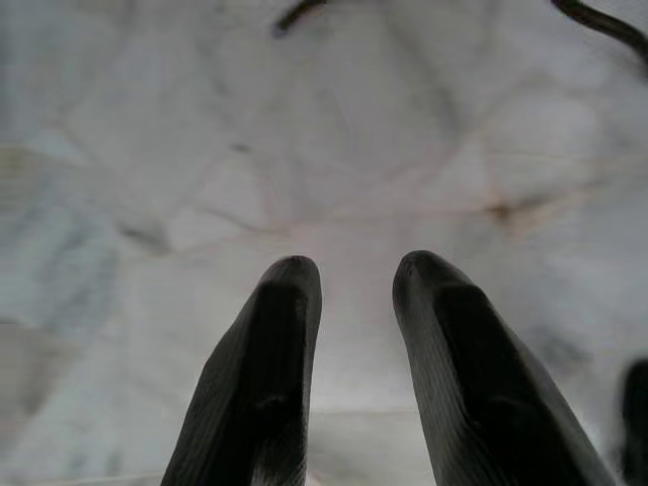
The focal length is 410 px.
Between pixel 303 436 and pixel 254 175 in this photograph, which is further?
pixel 254 175

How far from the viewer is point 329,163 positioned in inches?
30.45

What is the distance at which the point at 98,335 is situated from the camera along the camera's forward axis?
2.569 feet

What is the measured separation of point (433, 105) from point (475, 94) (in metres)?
0.080

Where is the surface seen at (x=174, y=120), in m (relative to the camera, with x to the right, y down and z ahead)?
(-0.294, -0.237, 0.797)

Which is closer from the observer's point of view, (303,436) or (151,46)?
(303,436)

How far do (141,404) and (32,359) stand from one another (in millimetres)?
241

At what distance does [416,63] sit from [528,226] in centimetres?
37.0

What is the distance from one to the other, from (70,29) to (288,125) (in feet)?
1.675

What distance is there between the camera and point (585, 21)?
0.651m

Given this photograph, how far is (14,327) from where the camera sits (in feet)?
2.651

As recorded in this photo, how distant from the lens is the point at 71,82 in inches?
32.88

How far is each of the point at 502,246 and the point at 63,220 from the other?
2.701ft

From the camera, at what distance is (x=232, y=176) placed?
0.779 metres

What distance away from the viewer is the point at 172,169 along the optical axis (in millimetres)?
790

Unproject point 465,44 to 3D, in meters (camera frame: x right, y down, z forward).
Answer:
(0.267, -0.382, 0.782)

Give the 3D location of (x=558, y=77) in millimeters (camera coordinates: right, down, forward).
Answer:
(435, -310, 763)

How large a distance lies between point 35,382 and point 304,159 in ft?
2.212

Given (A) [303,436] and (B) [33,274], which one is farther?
(B) [33,274]

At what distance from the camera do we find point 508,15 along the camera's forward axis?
2.560 ft

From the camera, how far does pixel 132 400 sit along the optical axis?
76.7 centimetres
